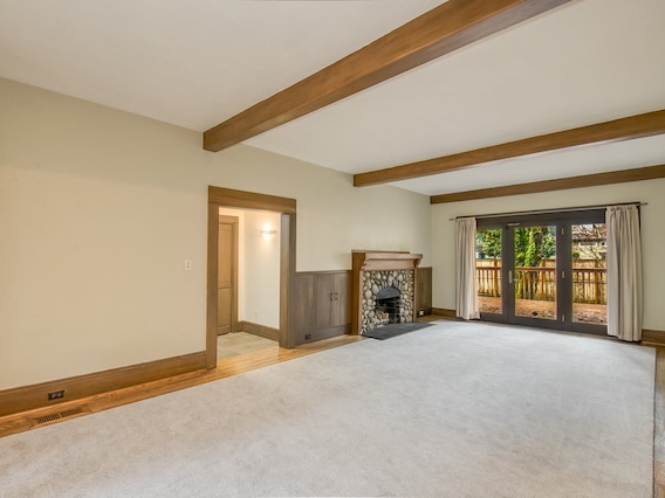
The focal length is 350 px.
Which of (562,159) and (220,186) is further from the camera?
(562,159)

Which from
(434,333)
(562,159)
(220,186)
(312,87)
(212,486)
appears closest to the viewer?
(212,486)

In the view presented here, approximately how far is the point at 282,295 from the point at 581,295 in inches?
215

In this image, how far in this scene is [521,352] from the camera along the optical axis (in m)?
5.13

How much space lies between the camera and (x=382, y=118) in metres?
3.71

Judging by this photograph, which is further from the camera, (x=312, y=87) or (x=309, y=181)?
(x=309, y=181)

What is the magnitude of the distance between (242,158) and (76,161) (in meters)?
1.87

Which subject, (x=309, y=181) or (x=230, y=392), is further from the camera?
(x=309, y=181)

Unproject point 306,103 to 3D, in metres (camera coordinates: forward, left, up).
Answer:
(2.86, 0.22, 1.20)

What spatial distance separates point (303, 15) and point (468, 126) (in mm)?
2518

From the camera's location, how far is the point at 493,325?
283 inches

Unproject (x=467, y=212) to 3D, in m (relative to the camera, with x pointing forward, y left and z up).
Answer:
(7.92, -3.03, 0.83)

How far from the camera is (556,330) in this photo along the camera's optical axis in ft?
22.0

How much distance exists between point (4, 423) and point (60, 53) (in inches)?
116

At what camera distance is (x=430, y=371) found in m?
4.20

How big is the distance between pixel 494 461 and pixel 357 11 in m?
3.02

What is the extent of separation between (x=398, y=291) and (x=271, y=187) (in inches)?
143

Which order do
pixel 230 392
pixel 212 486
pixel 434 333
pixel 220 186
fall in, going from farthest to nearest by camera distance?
pixel 434 333
pixel 220 186
pixel 230 392
pixel 212 486

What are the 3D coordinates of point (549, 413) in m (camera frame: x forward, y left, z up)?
(3.14, -1.92, -1.46)

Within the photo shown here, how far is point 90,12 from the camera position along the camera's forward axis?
2.05 metres

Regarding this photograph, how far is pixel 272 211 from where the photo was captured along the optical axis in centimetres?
490

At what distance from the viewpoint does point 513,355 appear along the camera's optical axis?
4931 mm

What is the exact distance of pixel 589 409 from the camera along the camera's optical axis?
3234mm
